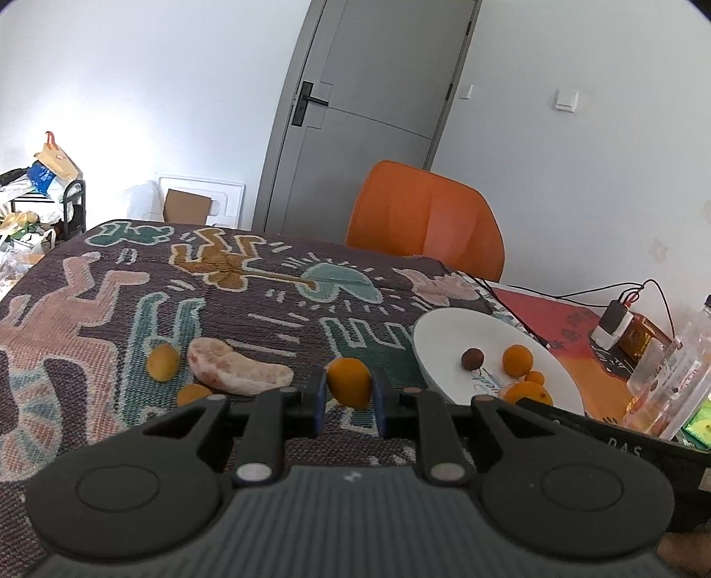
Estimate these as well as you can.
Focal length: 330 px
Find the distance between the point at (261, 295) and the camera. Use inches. 14.3 in.
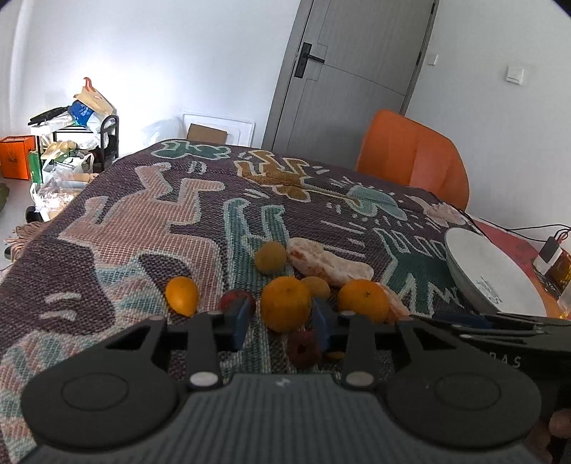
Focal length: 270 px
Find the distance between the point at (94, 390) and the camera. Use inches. 1.8 in.
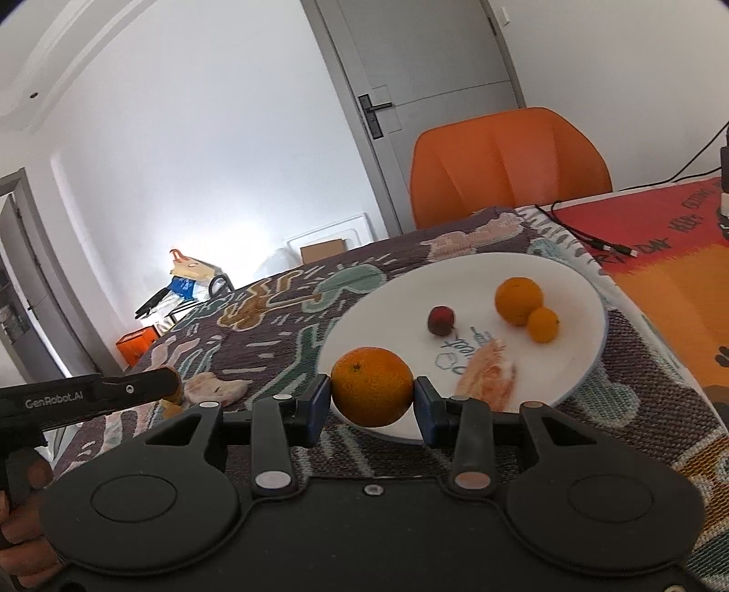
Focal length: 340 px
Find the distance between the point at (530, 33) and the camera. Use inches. 37.8 in.
